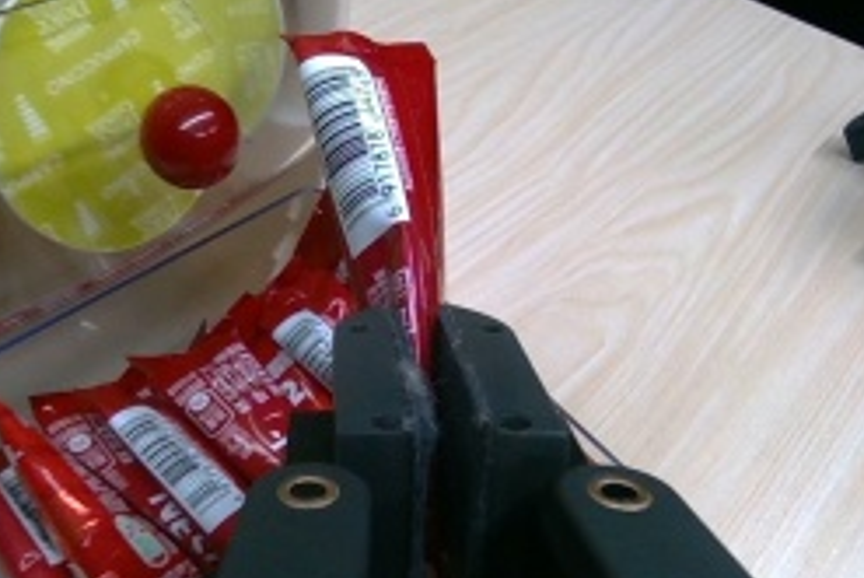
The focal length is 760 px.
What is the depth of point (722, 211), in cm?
35.5
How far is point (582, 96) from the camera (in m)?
0.41
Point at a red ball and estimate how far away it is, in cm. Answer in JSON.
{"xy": [187, 131], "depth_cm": 12.5}
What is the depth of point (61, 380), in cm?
18.3
